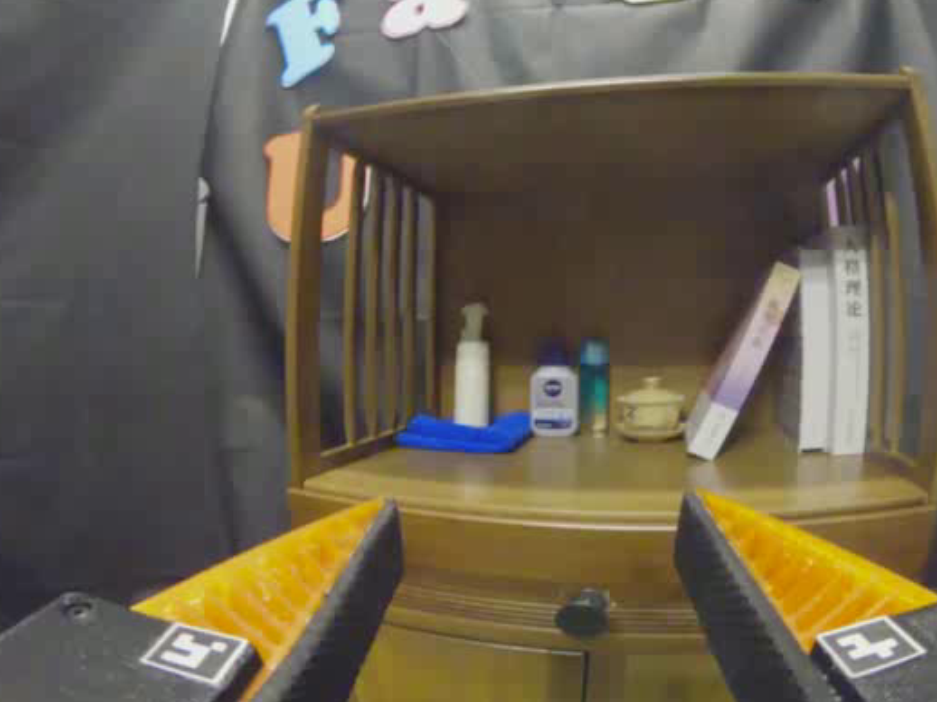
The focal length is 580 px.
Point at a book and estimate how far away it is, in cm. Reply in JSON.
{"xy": [751, 342], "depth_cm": 56.9}
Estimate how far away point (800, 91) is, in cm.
46.1
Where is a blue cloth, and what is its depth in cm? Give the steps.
Pixel: (429, 433)
Endpoints: (398, 435), (528, 432)
Span in the image = √((528 − 398)² + (435 − 432)²) = 130 px
True span ≈ 15.8 cm
Distance = focal length × true span ÷ span in the image = 580 × 15.8 ÷ 130 = 70.5 cm
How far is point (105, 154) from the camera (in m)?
1.008
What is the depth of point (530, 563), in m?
0.404
